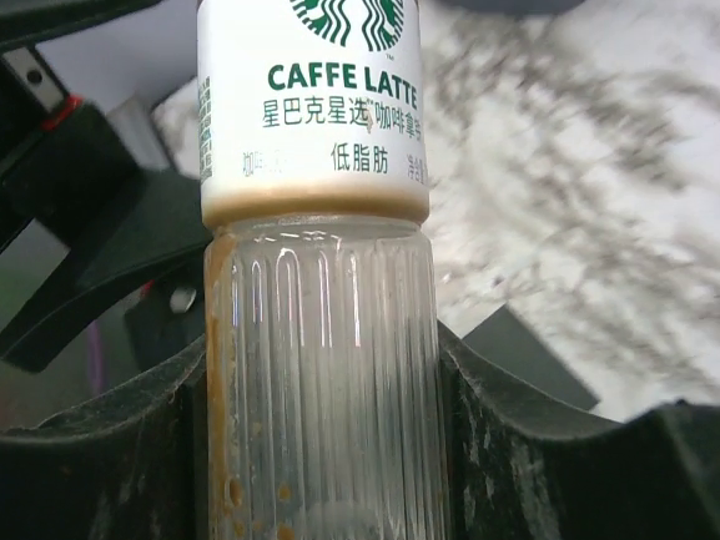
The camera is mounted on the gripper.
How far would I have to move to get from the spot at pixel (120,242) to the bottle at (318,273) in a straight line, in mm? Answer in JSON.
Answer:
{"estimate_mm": 146}
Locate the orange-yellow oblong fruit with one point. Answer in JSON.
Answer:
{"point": null}
